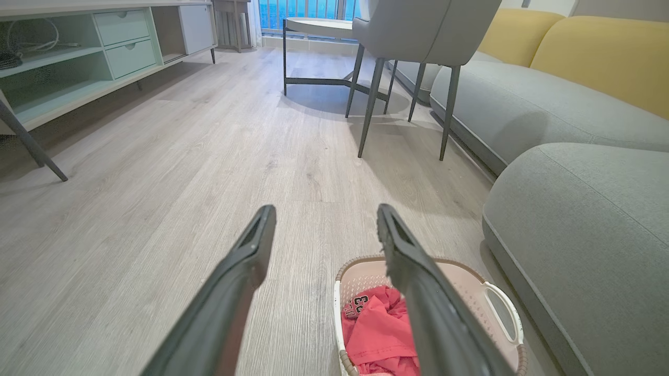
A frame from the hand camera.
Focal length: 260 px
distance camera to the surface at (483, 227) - 27.5 in
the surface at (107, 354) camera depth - 18.2 in
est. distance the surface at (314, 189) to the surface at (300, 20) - 45.9 in
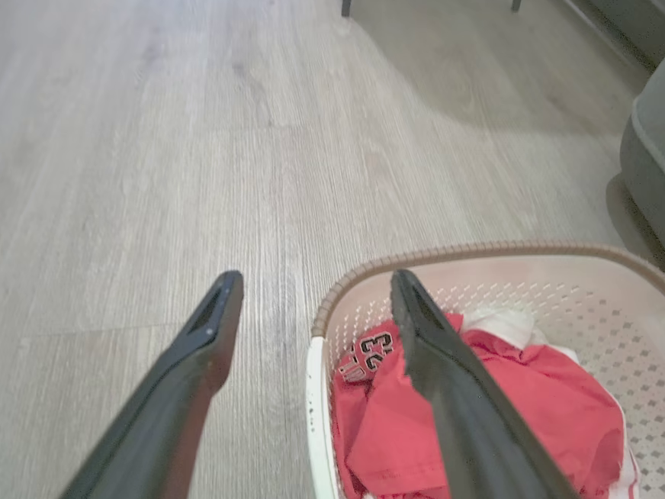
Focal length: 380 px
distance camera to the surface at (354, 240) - 18.8 in
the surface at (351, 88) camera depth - 24.9 in
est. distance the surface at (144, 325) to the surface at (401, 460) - 11.8 in
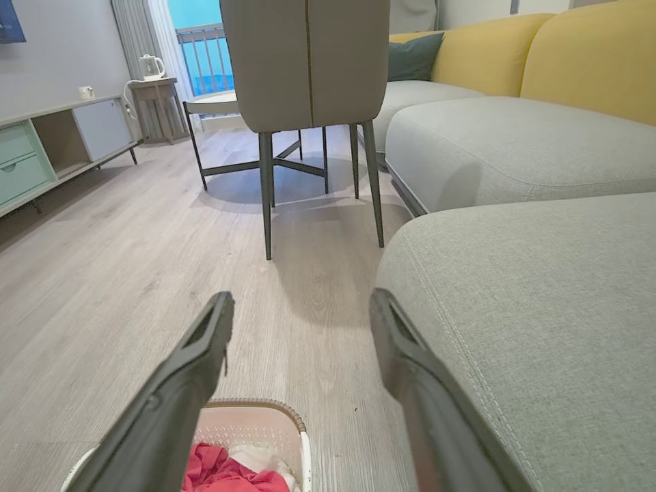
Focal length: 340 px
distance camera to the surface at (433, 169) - 41.6 in
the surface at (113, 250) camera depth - 51.2 in
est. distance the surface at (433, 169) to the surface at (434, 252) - 26.7 in
